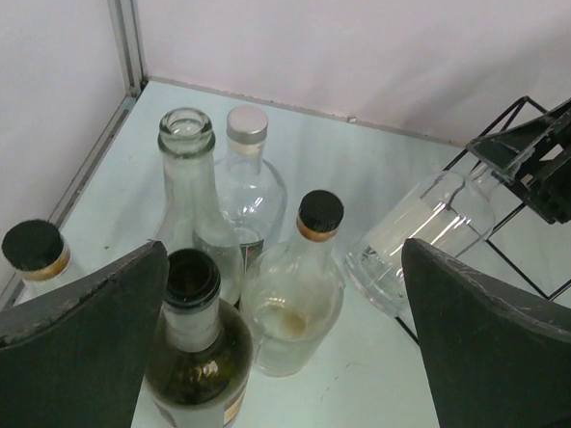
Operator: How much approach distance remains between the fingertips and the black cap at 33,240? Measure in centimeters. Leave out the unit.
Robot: 4.2
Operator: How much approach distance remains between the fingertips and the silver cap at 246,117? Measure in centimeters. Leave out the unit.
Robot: 18.0
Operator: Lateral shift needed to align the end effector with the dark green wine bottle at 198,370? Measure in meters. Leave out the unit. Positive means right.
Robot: -0.050
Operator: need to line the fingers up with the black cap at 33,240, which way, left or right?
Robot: left
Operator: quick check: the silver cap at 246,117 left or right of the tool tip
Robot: left
